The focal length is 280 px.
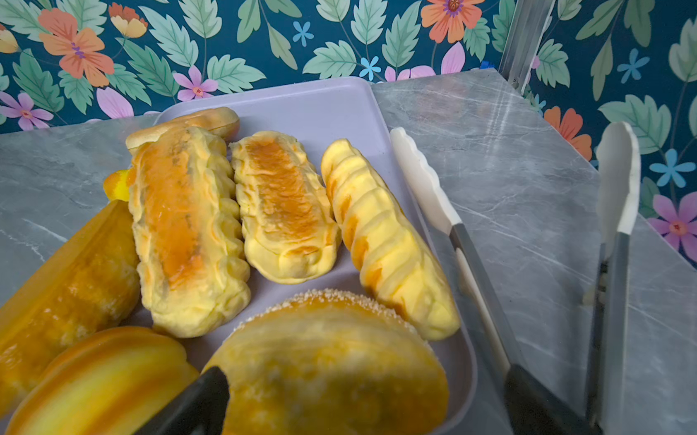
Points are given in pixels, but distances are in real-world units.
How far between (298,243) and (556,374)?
167 millimetres

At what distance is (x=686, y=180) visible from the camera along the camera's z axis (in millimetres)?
229

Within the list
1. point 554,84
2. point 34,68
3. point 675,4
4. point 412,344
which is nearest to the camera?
point 412,344

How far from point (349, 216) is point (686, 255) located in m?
0.314

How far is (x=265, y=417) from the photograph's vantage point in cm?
11.3

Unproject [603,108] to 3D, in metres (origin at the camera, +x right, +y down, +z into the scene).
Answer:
(0.288, -0.115, 0.300)

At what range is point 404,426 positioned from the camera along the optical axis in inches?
4.13

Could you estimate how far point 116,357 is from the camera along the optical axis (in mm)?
133

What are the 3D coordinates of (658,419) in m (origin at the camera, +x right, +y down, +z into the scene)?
(0.159, 0.098, 0.132)

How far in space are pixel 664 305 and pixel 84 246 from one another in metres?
0.357

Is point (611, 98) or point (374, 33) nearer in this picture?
point (611, 98)

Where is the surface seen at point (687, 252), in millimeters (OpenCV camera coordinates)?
(306, 30, 234)

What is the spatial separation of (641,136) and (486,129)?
0.145 metres

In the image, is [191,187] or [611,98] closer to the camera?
[191,187]

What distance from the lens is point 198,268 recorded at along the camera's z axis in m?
0.167

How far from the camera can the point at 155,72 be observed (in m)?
0.404

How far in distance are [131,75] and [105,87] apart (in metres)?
0.044

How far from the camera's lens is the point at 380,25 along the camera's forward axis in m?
0.383

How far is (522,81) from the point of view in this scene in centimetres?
41.6

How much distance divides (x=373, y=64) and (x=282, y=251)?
0.344 metres

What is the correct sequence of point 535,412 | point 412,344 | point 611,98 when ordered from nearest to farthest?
1. point 535,412
2. point 412,344
3. point 611,98

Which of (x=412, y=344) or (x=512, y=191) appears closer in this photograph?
(x=412, y=344)

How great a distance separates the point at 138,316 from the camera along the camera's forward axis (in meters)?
0.198
